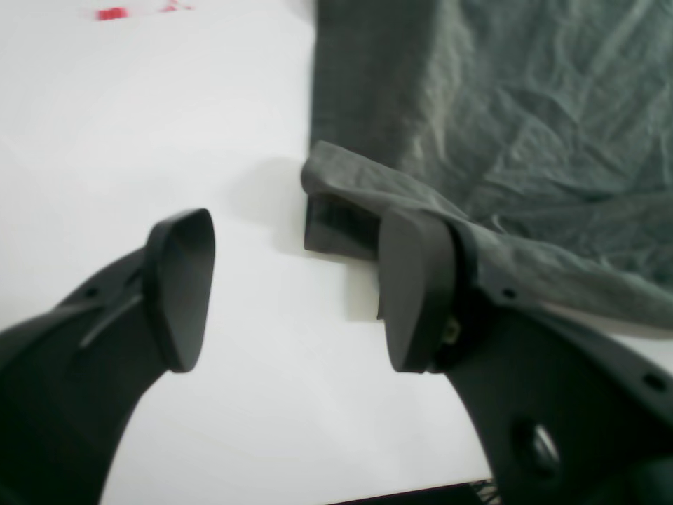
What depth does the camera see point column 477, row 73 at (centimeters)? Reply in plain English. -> The depth is 27.8 centimeters.
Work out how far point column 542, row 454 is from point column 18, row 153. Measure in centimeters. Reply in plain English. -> Close to 35.2 centimeters.
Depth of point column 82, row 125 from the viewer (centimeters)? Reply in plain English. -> About 26.7 centimeters.
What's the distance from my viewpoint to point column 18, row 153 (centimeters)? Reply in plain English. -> It's about 26.4 centimeters away.
